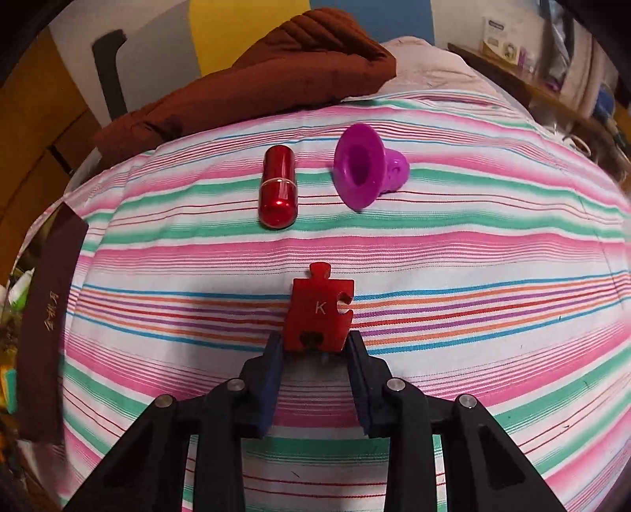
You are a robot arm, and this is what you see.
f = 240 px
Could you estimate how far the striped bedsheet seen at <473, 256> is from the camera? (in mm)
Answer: The striped bedsheet seen at <473, 256> sits about 131 millimetres away.
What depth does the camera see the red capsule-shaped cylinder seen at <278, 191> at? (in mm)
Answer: It's roughly 146 millimetres from the lens.
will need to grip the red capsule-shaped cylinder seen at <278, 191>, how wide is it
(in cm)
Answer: Something like 2.5 centimetres.
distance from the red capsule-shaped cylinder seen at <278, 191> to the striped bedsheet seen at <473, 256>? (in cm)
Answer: Roughly 13.2 centimetres in a straight line.
